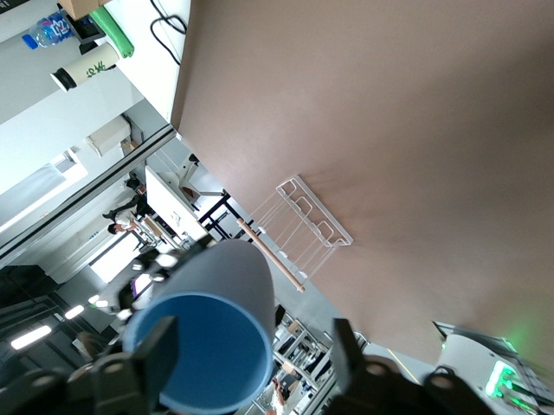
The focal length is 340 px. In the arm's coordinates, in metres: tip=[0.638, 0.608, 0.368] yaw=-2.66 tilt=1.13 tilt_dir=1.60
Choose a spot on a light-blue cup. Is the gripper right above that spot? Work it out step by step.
Light-blue cup: pixel (220, 293)
Spot straight below the gripper: (545, 4)
Offset right in the image ≈ -0.028 m
Offset up in the image ≈ -0.004 m
Image right, in the arm's axes = (cos(yaw), sin(yaw)) = (cos(-2.66), sin(-2.66)) = (-0.886, -0.463)
Image up, in the arm's axes = (-sin(yaw), cos(yaw)) = (0.463, -0.886)
Move = offset right × image right + offset up × image up = -0.028 × (-0.886, -0.463) + (-0.004) × (0.463, -0.886) = (0.023, 0.017) m
Goal = tip + move = (0.638, 0.608) + (0.023, 0.017) = (0.661, 0.625) m
Distance to move = √(0.023² + 0.017²) = 0.029 m
Lined up (within 0.02 m)? 0.029 ≥ 0.02, so no
